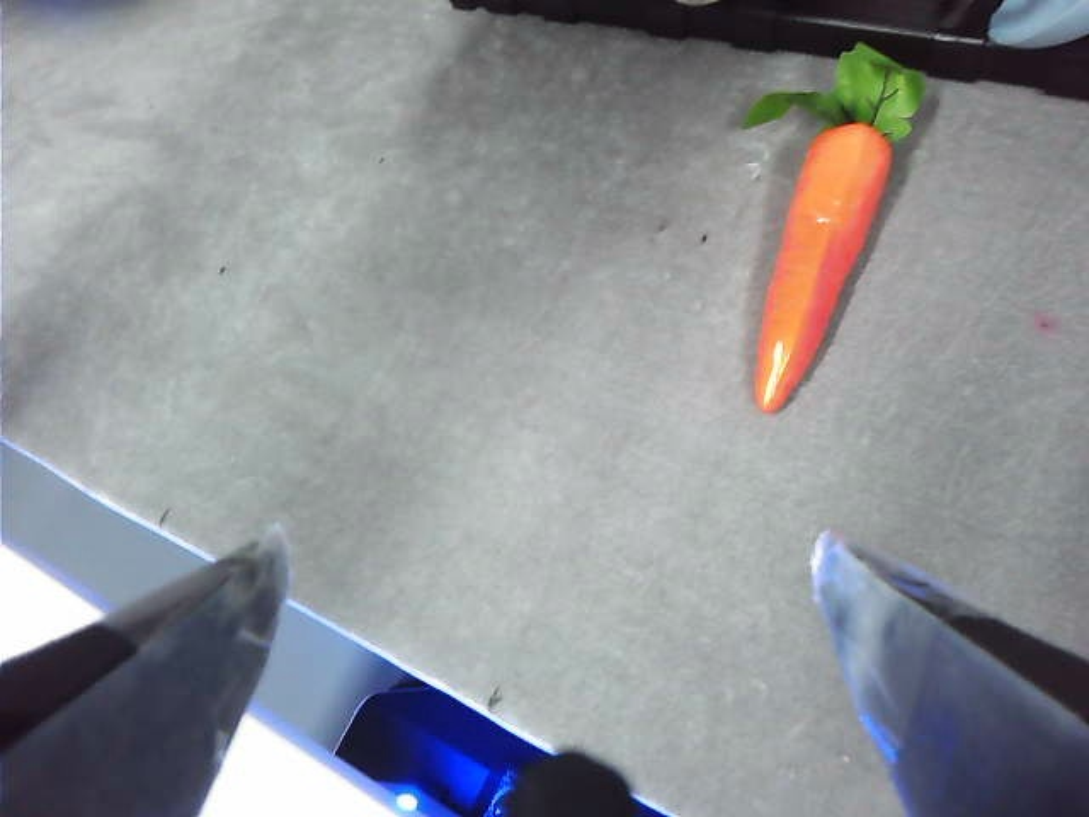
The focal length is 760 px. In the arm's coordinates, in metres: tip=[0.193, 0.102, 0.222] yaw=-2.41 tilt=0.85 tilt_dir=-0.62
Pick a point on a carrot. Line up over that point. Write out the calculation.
Carrot: pixel (821, 257)
Spot straight below the gripper: (675, 688)
Error right in the picture ≈ 0.080 m
Error up in the picture ≈ 0.177 m
Picture right, in the arm's axes = (cos(yaw), sin(yaw)) = (cos(-2.41), sin(-2.41)) = (-0.744, -0.668)
Picture up, in the arm's axes = (-sin(yaw), cos(yaw)) = (0.668, -0.744)
Move = error right × picture right + error up × picture up = 0.080 × (-0.744, -0.668) + 0.177 × (0.668, -0.744) = (0.059, -0.185) m
Goal = tip + move = (0.193, 0.102) + (0.059, -0.185) = (0.252, -0.083) m
Length of the move = √(0.059² + (-0.185)²) = 0.194 m
Lined up already (within 0.02 m)? 0.194 ≥ 0.02, so no
